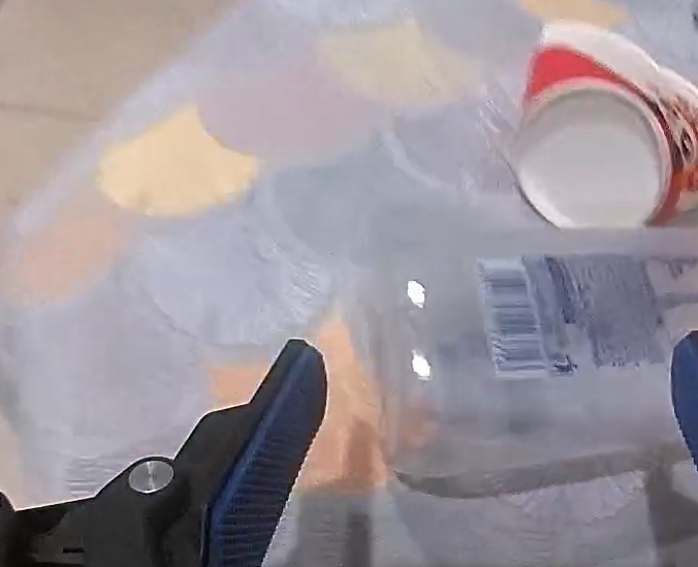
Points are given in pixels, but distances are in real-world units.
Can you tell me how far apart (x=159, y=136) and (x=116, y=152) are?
0.017 metres

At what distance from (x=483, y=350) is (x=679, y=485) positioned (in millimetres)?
85

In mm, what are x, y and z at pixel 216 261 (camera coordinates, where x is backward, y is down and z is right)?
(-195, -6, -41)

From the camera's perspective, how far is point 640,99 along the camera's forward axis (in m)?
0.165

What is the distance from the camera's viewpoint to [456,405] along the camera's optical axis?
138 millimetres

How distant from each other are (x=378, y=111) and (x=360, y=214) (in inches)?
1.82

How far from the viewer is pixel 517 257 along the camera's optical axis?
0.484 ft

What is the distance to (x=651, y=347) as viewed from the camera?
0.141 m

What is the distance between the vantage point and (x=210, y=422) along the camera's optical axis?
0.096 metres

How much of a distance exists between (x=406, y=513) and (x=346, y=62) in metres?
0.167

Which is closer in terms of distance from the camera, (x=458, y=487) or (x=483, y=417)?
(x=483, y=417)

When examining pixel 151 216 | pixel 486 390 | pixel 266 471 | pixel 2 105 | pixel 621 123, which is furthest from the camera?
pixel 2 105

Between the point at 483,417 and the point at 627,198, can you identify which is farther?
the point at 627,198

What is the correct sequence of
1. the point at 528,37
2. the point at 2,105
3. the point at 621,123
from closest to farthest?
the point at 621,123 < the point at 528,37 < the point at 2,105

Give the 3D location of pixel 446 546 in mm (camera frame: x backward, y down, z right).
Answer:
(-158, 71, 22)

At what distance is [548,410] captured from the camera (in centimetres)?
13.8

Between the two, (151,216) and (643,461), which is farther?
(151,216)

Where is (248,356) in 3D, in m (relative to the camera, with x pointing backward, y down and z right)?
(-0.182, 0.021, -0.029)

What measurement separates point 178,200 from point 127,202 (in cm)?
1.8

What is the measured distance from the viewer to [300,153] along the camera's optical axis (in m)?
0.217

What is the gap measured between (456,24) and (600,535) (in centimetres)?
20.8

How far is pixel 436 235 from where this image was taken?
205 mm

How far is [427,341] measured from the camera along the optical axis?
142mm
